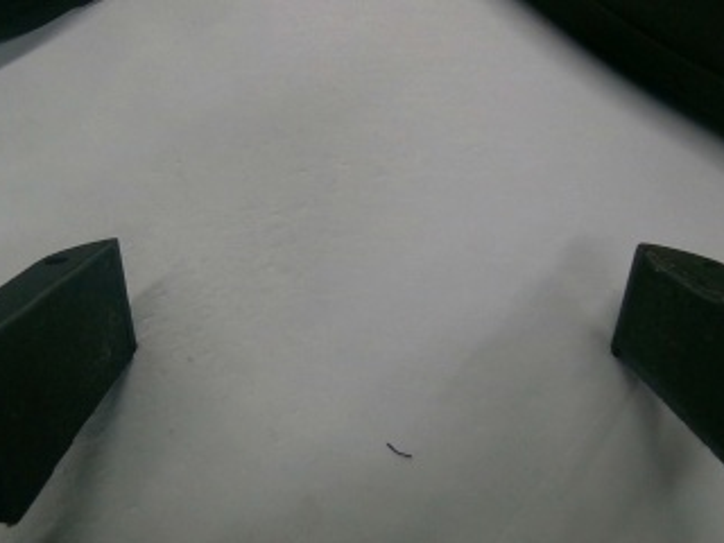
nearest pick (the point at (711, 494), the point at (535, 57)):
the point at (711, 494)
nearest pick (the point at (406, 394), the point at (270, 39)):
the point at (406, 394)
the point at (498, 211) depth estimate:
11.1 centimetres
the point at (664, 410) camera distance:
9.5 centimetres
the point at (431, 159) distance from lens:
11.5 centimetres
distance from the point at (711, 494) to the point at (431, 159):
8.4 centimetres
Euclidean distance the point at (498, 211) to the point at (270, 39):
7.4 centimetres
